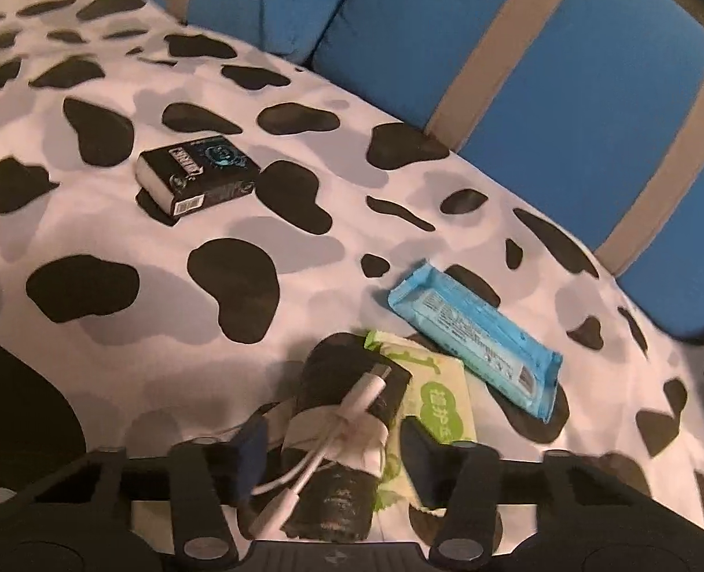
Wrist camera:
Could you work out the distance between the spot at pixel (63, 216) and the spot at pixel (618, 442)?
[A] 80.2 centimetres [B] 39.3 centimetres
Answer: [B]
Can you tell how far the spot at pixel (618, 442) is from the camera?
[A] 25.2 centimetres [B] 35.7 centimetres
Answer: [A]
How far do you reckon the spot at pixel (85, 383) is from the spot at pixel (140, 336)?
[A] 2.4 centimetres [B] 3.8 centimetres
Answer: [B]
